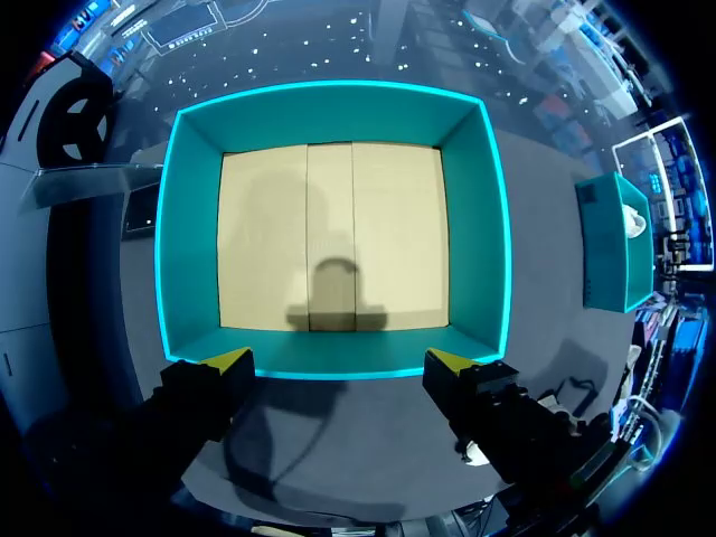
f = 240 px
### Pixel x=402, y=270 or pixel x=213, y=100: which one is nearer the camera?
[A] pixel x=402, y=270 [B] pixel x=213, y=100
B

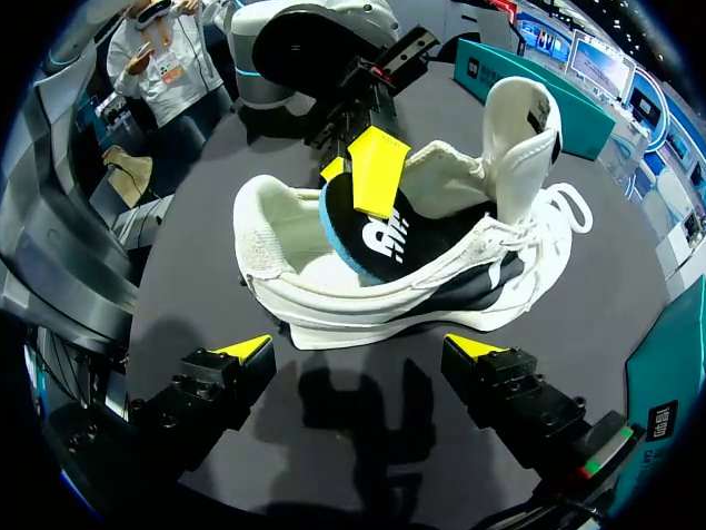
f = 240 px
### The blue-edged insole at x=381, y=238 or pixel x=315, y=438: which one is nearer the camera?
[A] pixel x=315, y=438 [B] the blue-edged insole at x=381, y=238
B

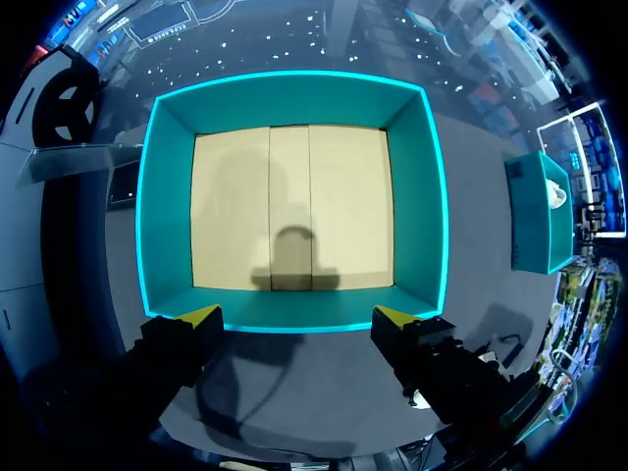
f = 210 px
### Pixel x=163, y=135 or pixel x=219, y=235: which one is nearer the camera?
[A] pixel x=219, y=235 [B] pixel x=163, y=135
B

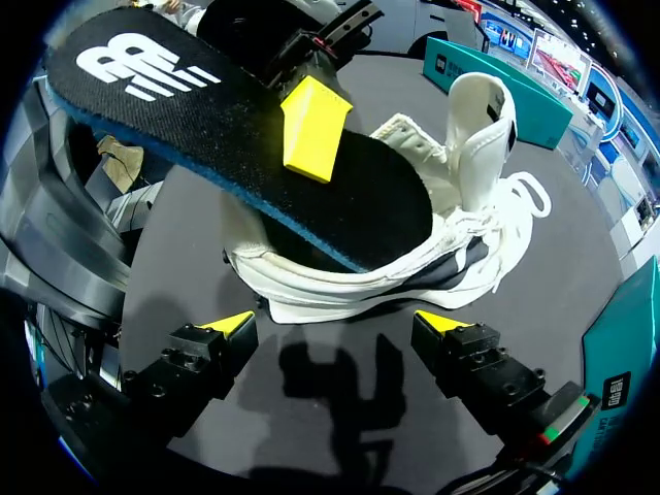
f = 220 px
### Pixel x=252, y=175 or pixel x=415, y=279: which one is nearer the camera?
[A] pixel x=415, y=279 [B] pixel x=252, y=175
B

